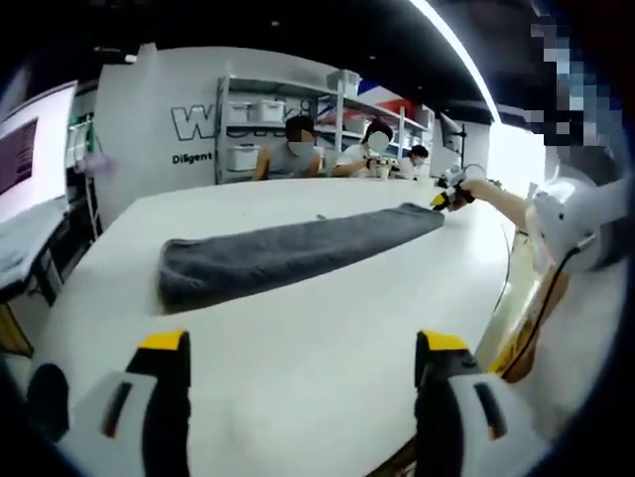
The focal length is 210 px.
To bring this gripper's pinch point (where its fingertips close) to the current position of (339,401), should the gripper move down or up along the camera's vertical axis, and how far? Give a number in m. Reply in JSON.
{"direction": "down", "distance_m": 0.075}

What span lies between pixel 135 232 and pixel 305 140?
142.5 cm

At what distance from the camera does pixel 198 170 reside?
2.21m

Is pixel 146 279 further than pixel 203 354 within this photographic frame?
Yes

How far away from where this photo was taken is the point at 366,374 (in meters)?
0.15

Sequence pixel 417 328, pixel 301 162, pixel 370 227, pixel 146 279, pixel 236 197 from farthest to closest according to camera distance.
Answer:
pixel 301 162
pixel 236 197
pixel 370 227
pixel 146 279
pixel 417 328

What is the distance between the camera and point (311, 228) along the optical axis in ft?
1.43

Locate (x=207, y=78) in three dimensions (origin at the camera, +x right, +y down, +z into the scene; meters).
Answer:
(-1.329, -2.050, 1.818)

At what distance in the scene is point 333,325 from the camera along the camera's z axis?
21.0 cm

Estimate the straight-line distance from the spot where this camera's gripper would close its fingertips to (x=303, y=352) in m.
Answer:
0.07

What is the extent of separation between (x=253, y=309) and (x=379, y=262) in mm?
218

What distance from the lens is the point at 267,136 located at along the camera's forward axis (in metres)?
2.50

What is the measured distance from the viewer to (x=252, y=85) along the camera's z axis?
197.3 cm

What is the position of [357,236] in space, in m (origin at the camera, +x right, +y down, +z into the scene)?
(0.089, -0.007, 0.407)

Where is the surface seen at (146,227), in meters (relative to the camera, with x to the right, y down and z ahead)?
(-0.480, -0.037, 0.466)

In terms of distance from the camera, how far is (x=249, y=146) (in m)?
2.14

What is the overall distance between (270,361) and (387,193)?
3.273 ft

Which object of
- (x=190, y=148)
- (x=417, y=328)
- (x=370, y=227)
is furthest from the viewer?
(x=190, y=148)

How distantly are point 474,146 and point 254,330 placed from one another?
20.553ft

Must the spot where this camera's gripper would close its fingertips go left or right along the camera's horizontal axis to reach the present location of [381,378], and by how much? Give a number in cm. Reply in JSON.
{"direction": "right", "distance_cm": 6.2}

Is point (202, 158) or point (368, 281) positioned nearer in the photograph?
point (368, 281)

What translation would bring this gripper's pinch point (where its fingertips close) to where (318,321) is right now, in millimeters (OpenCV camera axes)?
(9, 38, 91)

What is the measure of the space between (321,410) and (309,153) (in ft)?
5.65

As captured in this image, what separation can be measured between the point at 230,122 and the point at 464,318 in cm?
256.3

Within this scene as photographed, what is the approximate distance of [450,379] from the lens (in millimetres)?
53

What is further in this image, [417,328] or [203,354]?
[417,328]

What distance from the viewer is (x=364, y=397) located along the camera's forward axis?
0.420ft
